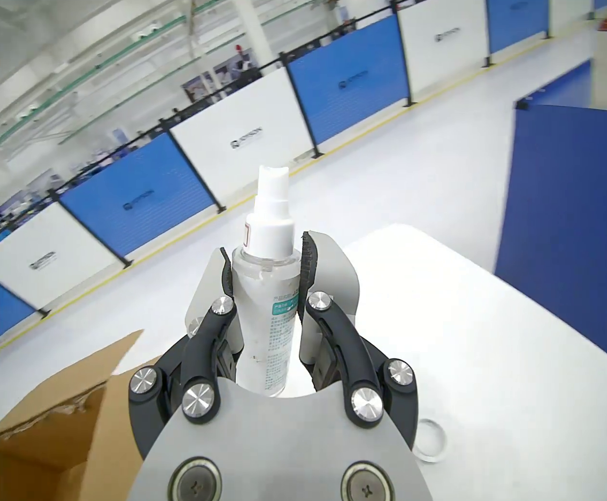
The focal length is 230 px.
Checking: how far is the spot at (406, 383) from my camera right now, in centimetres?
Approx. 7.6 centimetres.

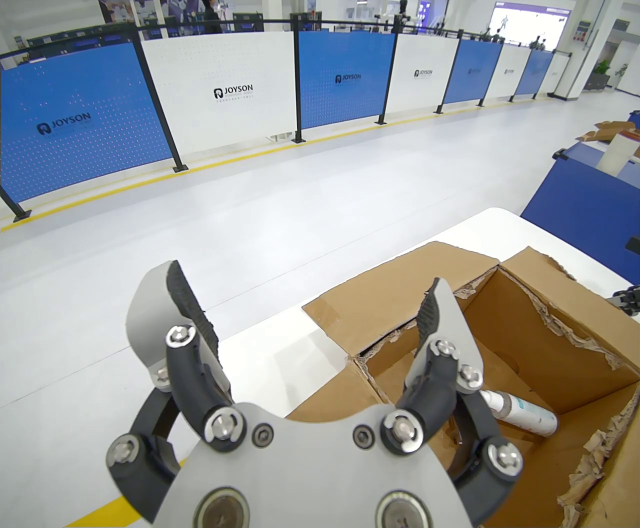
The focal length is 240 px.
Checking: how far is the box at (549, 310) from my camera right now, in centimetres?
Approx. 33.2 centimetres.

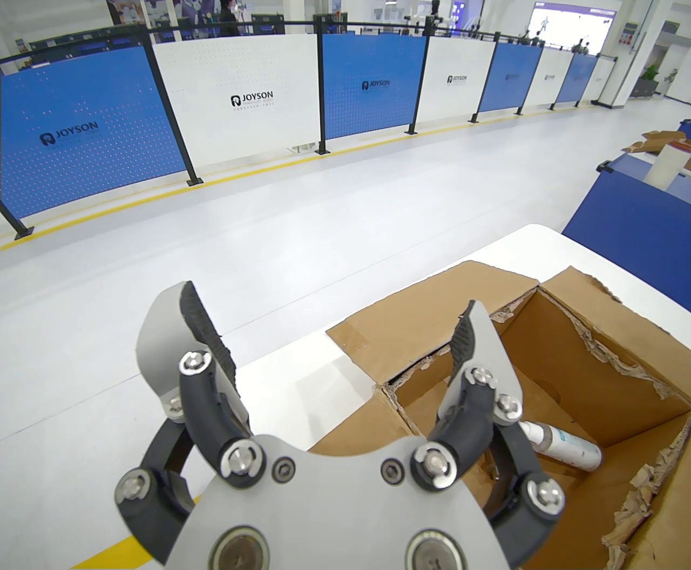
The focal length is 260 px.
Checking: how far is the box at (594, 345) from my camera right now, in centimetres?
Approx. 33.0 centimetres.

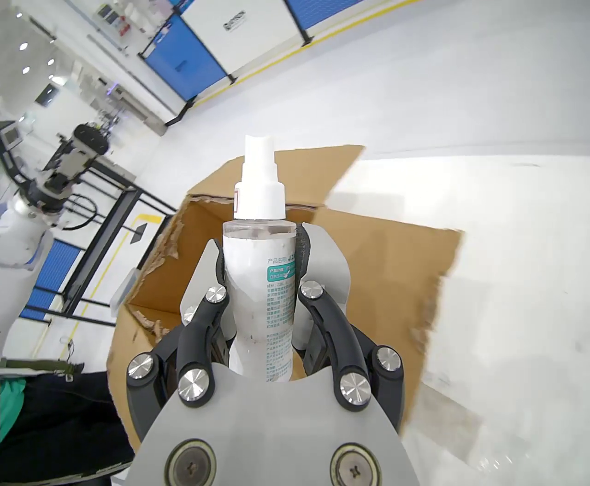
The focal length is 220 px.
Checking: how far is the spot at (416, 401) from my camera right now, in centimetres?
Approx. 23.6 centimetres.

